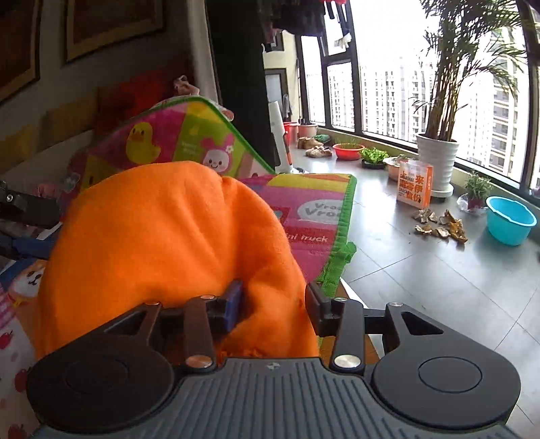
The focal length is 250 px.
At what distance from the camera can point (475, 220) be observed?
3.821 feet

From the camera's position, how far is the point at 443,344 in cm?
5.6

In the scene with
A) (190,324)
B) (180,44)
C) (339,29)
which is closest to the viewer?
(190,324)

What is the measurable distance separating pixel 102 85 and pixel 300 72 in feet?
9.78

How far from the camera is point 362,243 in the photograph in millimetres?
1157

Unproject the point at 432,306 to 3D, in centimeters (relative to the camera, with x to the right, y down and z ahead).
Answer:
(57.3, 28.2, 74.7)

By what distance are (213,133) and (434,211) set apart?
4.380 feet

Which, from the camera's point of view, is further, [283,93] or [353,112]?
[283,93]

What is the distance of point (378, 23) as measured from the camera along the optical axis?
1.68 meters

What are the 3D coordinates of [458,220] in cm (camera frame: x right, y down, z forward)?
(104.1, -4.5, 113.4)

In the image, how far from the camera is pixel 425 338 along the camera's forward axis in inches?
2.39

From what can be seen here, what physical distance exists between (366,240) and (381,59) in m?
1.97

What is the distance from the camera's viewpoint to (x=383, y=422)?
35mm

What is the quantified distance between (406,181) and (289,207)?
1352mm

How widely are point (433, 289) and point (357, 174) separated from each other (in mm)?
1394

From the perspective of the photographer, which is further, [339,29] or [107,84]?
[339,29]

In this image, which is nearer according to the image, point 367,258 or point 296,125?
point 367,258

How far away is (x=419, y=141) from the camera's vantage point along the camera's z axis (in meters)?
1.38

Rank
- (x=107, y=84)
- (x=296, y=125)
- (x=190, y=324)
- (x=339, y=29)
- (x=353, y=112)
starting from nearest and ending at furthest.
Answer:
(x=190, y=324) < (x=107, y=84) < (x=339, y=29) < (x=353, y=112) < (x=296, y=125)

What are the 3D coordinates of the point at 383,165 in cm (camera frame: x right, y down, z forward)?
(98.8, -55.8, 205.2)

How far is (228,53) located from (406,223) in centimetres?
126.3

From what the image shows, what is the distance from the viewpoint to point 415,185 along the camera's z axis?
135.2cm

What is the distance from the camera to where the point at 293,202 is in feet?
1.15
